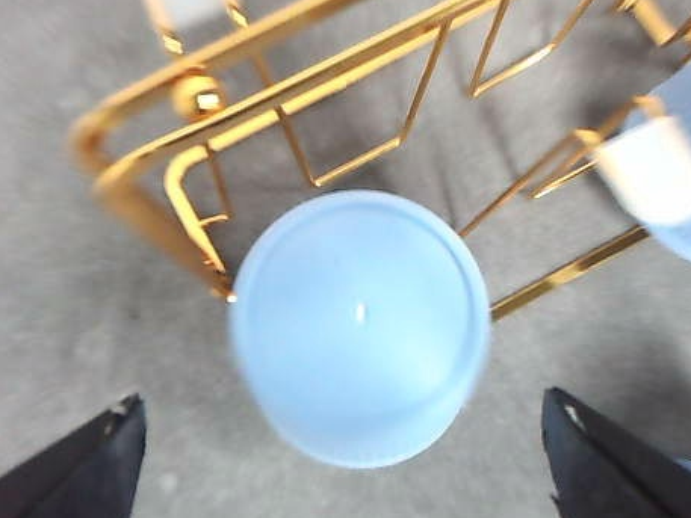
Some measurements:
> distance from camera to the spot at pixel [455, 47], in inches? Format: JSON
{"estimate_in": 12.4}
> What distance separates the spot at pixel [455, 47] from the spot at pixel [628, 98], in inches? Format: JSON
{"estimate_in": 3.2}
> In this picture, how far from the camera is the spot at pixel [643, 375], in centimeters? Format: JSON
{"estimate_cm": 29.6}
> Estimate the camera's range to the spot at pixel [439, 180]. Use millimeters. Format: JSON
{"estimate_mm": 306}
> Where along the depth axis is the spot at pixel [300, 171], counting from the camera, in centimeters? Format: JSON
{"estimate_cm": 30.6}
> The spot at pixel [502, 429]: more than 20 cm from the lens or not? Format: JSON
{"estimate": true}
